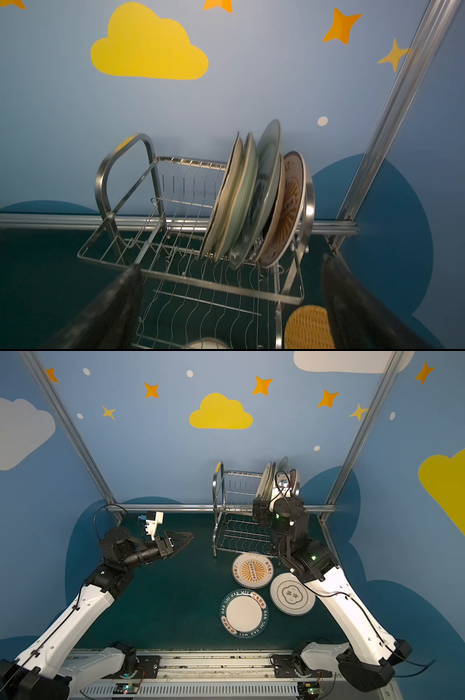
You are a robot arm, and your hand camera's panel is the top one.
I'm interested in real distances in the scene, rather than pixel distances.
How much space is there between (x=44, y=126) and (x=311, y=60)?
68.2 cm

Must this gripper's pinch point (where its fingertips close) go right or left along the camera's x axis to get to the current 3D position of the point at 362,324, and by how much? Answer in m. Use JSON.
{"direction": "right", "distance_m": 0.049}

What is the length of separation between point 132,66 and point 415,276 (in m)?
0.783

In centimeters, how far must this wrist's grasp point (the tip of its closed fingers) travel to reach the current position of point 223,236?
17.4

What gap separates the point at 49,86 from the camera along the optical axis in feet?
1.430

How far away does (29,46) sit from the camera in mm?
386

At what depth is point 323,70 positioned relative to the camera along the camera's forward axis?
439mm

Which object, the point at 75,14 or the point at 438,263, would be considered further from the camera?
the point at 438,263

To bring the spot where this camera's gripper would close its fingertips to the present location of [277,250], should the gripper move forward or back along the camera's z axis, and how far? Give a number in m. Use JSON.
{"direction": "forward", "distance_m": 0.171}

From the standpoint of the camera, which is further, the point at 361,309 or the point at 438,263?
the point at 438,263

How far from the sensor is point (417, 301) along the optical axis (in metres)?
0.476

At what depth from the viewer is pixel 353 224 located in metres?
0.649

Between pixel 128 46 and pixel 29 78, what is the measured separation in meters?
0.253

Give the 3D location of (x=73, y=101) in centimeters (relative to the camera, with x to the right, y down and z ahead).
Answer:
(-39.0, -16.9, 45.7)

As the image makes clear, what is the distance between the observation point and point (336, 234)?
644mm

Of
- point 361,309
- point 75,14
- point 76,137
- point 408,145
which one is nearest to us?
point 361,309

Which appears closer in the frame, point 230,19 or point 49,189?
point 230,19

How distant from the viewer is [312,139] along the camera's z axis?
0.537m

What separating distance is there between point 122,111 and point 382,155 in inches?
27.35

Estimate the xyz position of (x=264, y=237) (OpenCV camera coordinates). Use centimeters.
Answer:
(4.4, 7.9, 27.3)

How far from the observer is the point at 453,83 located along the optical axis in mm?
379

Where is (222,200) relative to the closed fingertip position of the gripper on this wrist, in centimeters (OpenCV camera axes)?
(-1.0, -1.3, 16.0)

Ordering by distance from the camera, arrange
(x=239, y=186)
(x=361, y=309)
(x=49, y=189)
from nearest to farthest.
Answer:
(x=361, y=309)
(x=239, y=186)
(x=49, y=189)

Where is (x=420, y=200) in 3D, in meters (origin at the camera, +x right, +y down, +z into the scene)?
(0.421, 0.054, 0.456)

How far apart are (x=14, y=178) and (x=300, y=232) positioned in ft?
2.700

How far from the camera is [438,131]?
0.413m

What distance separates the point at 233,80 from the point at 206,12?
13.3 centimetres
